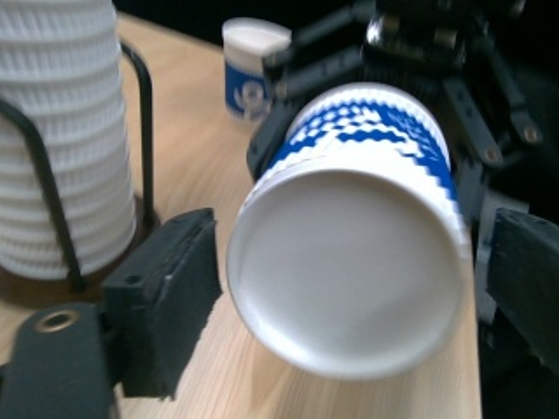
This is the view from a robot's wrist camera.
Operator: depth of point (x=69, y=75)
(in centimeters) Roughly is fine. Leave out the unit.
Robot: 16
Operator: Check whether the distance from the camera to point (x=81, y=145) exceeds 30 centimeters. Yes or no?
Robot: No
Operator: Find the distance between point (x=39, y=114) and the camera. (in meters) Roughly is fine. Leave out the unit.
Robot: 0.16
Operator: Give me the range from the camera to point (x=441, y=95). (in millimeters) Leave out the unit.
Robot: 176
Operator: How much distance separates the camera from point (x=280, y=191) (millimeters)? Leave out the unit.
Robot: 92
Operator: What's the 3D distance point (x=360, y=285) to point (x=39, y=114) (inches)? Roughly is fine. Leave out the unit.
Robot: 6
